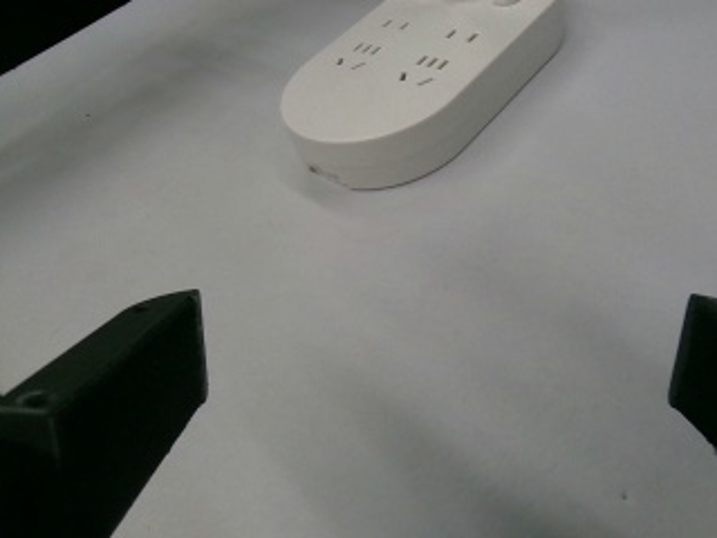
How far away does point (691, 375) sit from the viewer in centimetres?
7.8

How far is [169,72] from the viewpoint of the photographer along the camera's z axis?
1.283ft

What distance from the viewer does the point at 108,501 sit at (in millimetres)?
68

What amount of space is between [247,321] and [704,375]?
169 millimetres

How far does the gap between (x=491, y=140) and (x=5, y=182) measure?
34.4 centimetres

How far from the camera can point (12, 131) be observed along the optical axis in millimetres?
419

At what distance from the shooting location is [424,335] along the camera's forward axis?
17.8 centimetres

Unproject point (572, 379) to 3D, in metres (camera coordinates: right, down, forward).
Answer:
(0.068, 0.035, 0.151)

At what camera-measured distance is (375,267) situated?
20.4 cm

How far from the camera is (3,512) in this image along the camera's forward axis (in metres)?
0.05

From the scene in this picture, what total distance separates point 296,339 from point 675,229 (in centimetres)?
14.8

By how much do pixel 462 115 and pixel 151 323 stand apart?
0.18 m

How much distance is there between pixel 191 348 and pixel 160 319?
1.0cm

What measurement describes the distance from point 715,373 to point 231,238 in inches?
8.33

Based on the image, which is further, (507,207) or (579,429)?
(507,207)

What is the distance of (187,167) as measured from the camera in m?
0.30

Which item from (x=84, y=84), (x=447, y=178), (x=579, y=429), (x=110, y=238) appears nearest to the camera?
(x=579, y=429)

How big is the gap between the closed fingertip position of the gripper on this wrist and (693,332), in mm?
53

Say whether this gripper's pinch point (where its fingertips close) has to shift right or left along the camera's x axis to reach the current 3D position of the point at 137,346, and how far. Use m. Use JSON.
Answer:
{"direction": "left", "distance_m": 0.048}

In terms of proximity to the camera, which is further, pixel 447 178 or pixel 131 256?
pixel 131 256

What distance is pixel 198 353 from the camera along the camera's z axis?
9.2 cm

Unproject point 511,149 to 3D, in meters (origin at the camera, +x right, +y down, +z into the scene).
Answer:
(0.071, -0.055, 0.220)

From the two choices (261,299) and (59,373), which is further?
(261,299)

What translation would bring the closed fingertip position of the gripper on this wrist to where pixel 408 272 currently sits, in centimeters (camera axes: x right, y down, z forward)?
(0.5, -0.5, 8.6)

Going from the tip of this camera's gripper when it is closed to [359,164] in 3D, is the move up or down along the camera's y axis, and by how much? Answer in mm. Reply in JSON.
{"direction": "up", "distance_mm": 53}

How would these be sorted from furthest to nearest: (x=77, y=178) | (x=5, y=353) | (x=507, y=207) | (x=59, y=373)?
(x=77, y=178) → (x=5, y=353) → (x=507, y=207) → (x=59, y=373)

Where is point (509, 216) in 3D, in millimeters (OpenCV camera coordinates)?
(62, -22, 197)
